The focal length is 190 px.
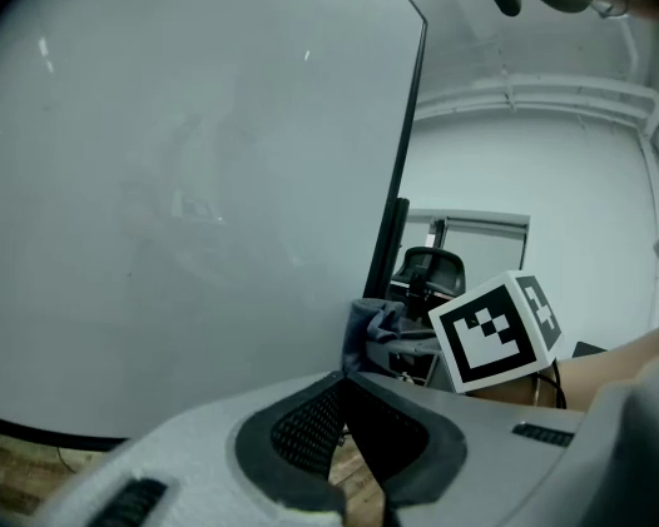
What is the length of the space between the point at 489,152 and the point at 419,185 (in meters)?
0.727

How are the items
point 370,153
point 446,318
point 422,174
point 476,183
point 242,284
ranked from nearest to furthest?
point 446,318
point 242,284
point 370,153
point 476,183
point 422,174

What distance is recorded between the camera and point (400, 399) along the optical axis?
65 mm

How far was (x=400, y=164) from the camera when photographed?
0.872ft

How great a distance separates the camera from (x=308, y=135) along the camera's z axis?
0.563 ft

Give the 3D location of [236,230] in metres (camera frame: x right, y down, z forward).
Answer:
(-0.077, -0.028, 0.149)

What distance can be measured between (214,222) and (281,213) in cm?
5.8

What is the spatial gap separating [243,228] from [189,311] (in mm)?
81

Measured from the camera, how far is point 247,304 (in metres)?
0.163

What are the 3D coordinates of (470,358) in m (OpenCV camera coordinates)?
(0.090, 0.060, 0.093)

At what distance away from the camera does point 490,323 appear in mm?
89

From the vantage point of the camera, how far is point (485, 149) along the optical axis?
1.244m

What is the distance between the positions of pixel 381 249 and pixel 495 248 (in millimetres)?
1590

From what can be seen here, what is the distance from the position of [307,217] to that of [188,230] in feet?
0.350

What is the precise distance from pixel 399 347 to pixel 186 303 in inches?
7.60

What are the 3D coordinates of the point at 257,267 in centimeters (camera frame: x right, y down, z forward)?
(-6.3, 0.3, 16.2)

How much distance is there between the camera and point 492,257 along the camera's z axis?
122.4 centimetres

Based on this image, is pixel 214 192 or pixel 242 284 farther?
pixel 242 284

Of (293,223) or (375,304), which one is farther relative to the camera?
(375,304)

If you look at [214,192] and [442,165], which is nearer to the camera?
[214,192]

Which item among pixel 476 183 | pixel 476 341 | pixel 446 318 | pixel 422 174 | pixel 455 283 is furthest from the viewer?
pixel 422 174

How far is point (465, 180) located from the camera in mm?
1372

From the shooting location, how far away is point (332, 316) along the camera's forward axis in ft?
0.748
